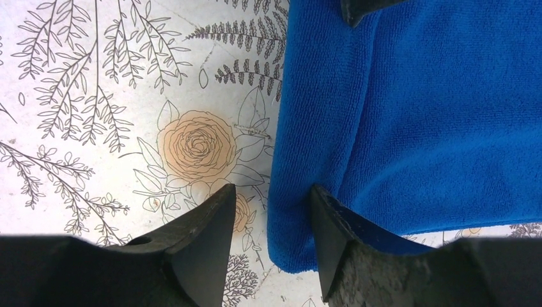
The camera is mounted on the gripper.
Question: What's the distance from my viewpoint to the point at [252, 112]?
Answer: 5.8 inches

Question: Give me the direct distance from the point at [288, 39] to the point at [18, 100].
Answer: 5.1 inches

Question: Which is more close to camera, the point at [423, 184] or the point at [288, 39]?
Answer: the point at [288, 39]

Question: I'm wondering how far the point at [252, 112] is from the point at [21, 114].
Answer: 4.3 inches

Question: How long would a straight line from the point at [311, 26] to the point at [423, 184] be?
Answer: 4.3 inches

